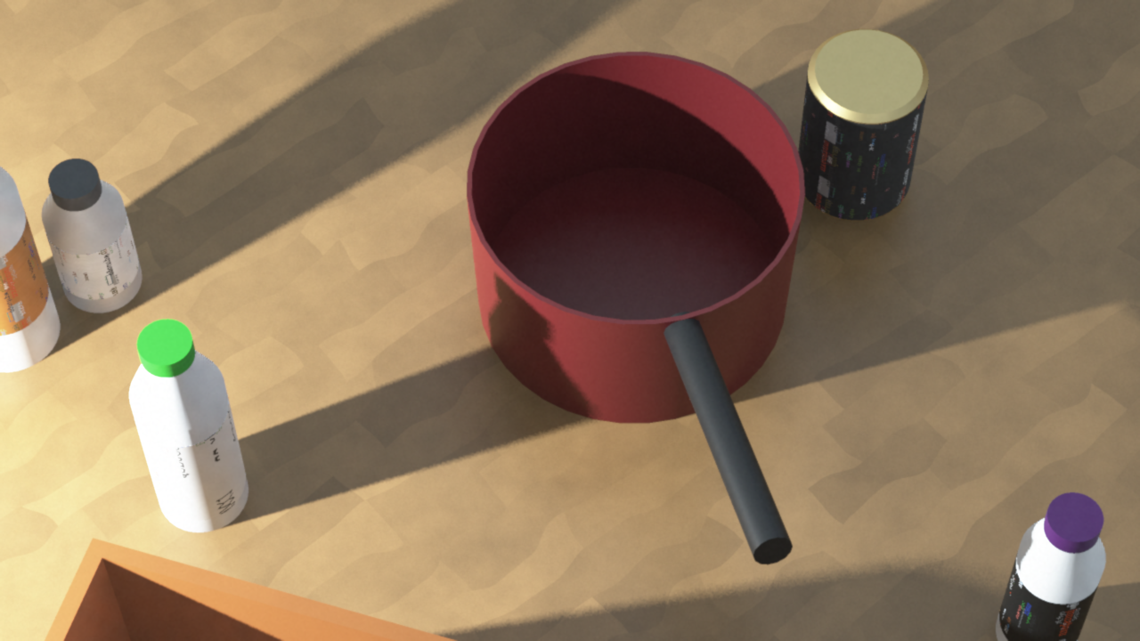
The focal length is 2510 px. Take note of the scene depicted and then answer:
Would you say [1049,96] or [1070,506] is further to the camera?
[1049,96]

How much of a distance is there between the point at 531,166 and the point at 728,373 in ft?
0.630

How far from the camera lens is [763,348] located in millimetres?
1528

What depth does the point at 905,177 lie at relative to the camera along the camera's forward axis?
5.205 feet

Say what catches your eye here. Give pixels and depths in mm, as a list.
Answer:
- can [861, 123]: 1518 mm
- pot [640, 238]: 1596 mm

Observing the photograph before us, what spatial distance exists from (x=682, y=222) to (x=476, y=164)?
166 mm

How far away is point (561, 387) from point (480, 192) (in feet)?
0.424

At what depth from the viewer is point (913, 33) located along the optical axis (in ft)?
5.551

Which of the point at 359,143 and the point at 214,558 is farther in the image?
the point at 359,143

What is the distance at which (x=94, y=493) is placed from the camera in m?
1.501

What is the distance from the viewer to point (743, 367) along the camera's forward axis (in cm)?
151.8

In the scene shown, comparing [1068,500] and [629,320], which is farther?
[629,320]

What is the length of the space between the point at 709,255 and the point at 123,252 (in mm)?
365

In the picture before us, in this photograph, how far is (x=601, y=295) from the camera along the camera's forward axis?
5.158 ft

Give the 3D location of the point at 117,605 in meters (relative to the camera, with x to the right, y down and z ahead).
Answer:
(-0.240, 0.151, 1.329)

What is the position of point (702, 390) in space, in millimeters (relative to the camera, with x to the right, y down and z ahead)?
(73, 39, 1393)

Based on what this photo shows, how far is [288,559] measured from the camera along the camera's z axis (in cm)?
147.6

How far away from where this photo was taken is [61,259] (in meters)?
1.530
